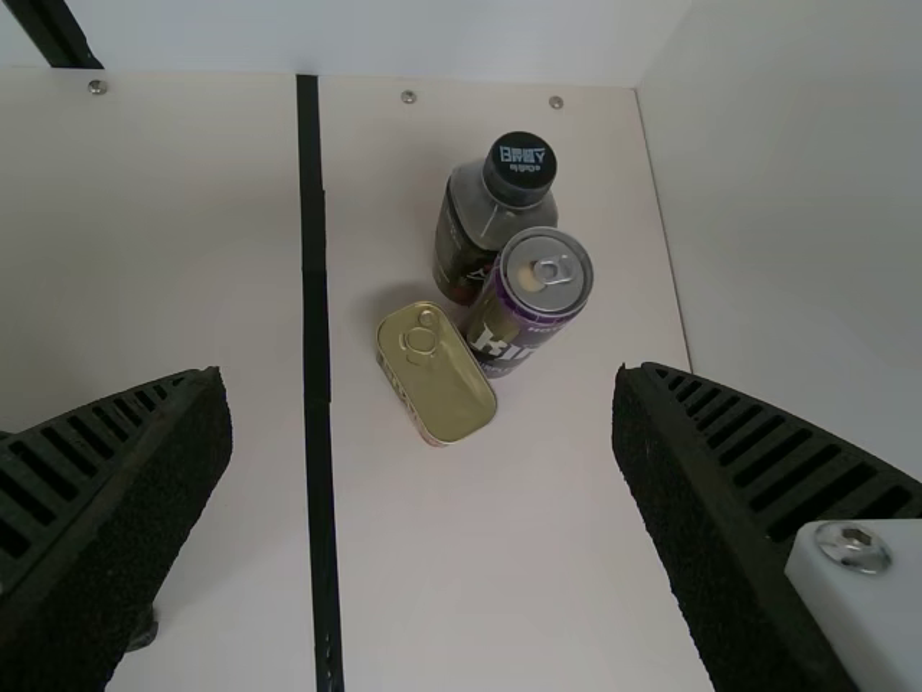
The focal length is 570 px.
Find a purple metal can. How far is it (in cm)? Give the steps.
Position in the image: (512, 319)
Edge pixels: (494, 262), (554, 334)
Size in the image = √((554 - 494)² + (334 - 262)²) = 94 px
Physical size ≈ 5.4 cm
Depth = focal length × physical size / size in the image = 570 × 5.4 / 94 = 32.7 cm
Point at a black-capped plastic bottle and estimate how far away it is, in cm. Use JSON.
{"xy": [467, 240], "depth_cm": 35.7}
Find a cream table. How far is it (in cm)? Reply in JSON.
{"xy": [506, 577], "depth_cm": 41.3}
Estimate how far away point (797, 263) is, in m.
0.375
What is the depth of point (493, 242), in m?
0.348
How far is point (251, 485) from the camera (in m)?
0.400
